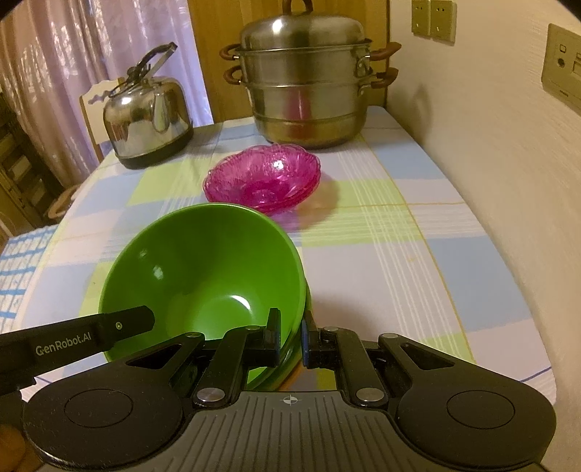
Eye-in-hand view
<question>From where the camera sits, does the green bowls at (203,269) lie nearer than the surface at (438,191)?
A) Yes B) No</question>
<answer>A</answer>
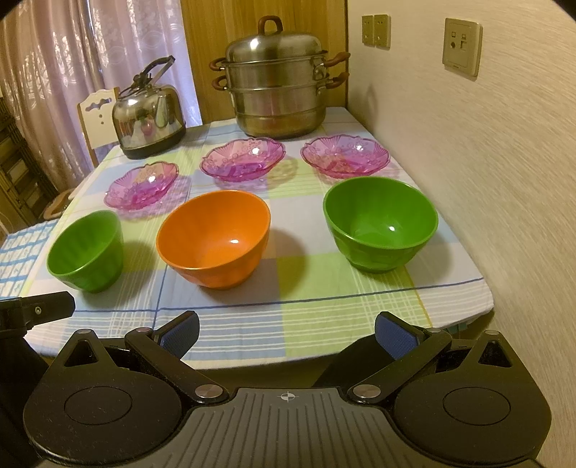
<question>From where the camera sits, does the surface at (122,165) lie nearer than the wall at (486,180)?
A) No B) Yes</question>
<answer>A</answer>
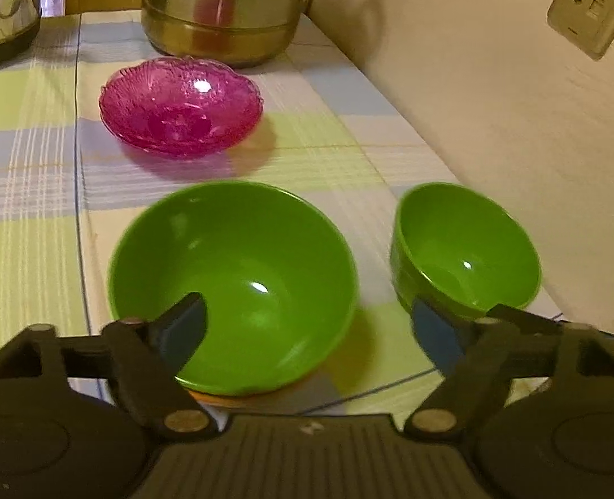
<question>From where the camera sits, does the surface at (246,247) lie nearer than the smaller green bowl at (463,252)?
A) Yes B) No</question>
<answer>A</answer>
